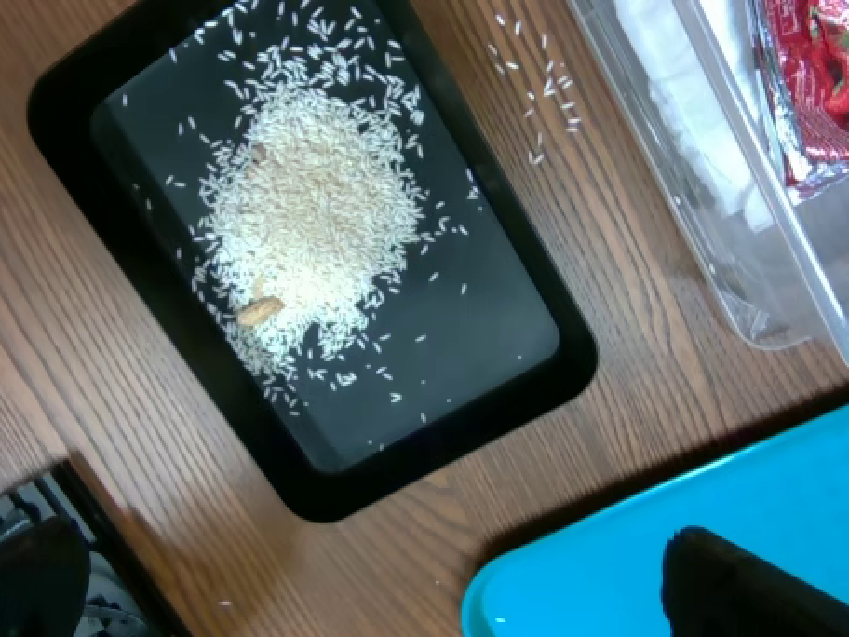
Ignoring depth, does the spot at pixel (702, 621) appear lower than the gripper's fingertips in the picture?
yes
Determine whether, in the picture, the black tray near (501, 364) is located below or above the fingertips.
above
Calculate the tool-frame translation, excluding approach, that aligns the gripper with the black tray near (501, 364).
7.0 cm right, 9.4 cm down
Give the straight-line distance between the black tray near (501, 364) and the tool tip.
roughly 26.2 cm
